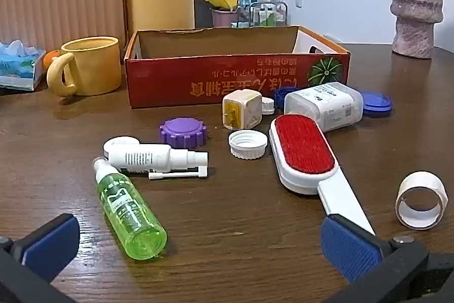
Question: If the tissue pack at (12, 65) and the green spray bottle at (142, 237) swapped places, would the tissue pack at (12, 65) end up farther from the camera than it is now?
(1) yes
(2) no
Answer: (2) no

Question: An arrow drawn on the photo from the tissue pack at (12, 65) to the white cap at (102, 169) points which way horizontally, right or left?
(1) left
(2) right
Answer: (2) right

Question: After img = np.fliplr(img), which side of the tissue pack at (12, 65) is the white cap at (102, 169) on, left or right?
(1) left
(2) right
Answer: (1) left

